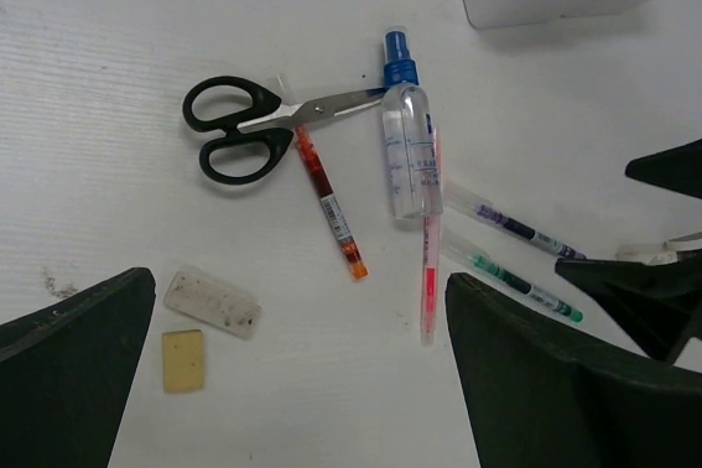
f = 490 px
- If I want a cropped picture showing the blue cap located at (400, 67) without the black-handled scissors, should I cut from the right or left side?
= left
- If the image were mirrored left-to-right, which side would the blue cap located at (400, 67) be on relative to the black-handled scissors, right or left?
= left
